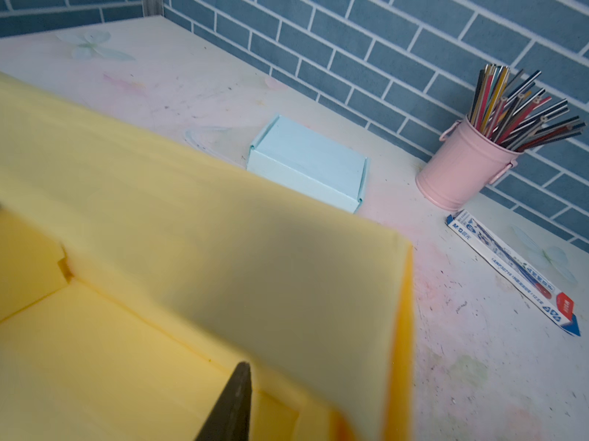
Estimate the gripper-frame move that brings the fingertips to the light blue box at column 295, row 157. [mm] A rough figure will do.
Along the gripper's own axes, the light blue box is offset from the fingertips by 17 millimetres to the right, 21 millimetres up and 270 millimetres forward.
how far do my fingers have to go to hit the pink cup, each way
[mm] A rough figure will do.
My fingers reach the pink cup once I move 280 millimetres to the right, 5 millimetres up and 312 millimetres forward.
